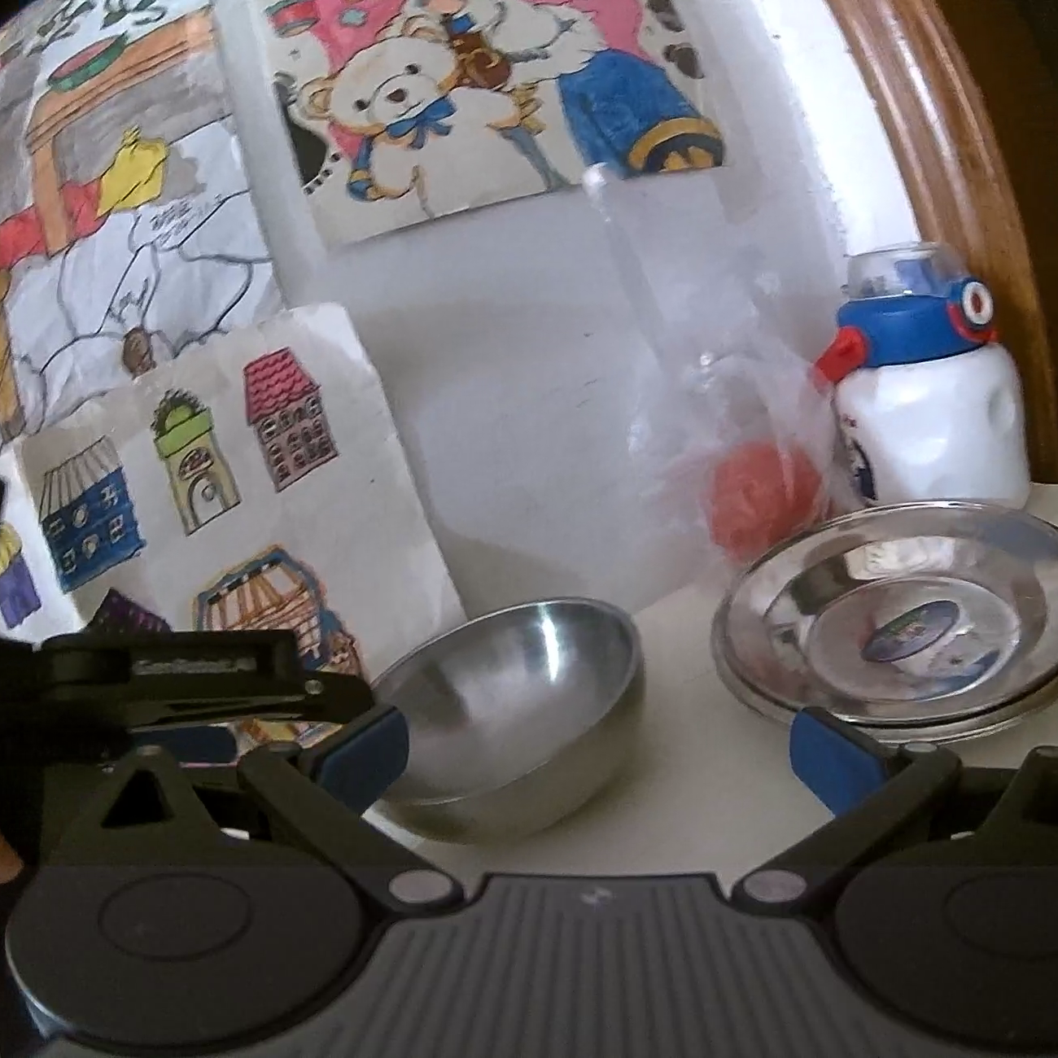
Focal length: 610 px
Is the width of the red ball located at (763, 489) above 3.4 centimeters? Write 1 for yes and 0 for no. 1
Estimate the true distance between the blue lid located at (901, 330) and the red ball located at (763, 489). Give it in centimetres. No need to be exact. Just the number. 11
